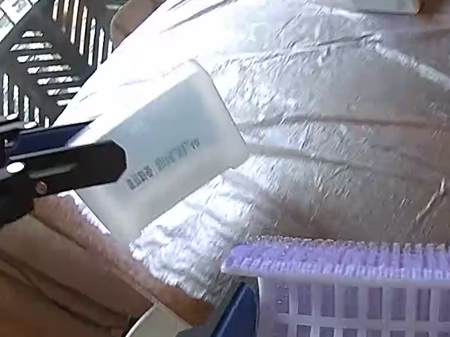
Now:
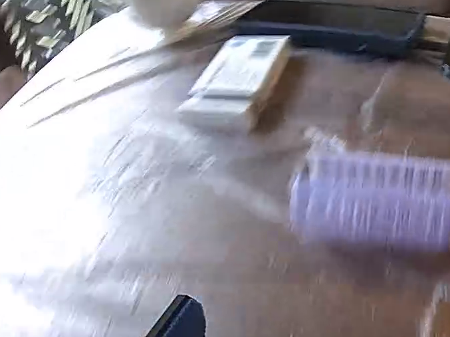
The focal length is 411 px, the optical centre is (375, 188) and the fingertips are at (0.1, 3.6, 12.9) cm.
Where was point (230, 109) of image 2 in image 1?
out of view
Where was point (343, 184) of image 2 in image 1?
out of view
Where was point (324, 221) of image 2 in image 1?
out of view
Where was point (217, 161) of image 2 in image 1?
[384, 37]
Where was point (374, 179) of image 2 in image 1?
out of view
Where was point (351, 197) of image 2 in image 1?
out of view
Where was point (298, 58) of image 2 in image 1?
out of view
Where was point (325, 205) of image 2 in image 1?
out of view
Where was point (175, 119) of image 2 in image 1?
[340, 5]
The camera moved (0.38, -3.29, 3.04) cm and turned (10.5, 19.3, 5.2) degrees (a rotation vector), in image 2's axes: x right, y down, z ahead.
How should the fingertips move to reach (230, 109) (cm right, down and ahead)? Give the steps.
Same point in image 1: out of view, so can't triangulate
Depth ≈ 24.3 cm
Right of the camera ≈ -9.0 cm
Down from the camera ≈ -5.0 cm
From the fingertips = (right, down, depth) − fingertips = (-9.0, -5.0, 24.3) − (0.1, 3.6, 12.9) = (-9.1, -8.6, 11.4) cm
Would closing now pinch that exact spot? no
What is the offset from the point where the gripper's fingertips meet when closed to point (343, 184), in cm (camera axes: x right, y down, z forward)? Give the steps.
Same point in image 1: out of view, so can't triangulate
Depth ≈ 17.7 cm
Right of the camera = (x − centre x) × depth ÷ focal length = (343 − 375) × 17.7 ÷ 411 = -1.4 cm
Down from the camera = (y − centre y) × depth ÷ focal length = (184 − 188) × 17.7 ÷ 411 = -0.2 cm
From the fingertips = (right, down, depth) − fingertips = (-1.4, -0.2, 17.7) − (0.1, 3.6, 12.9) = (-1.5, -3.8, 4.8) cm
Would closing now pinch that exact spot? no
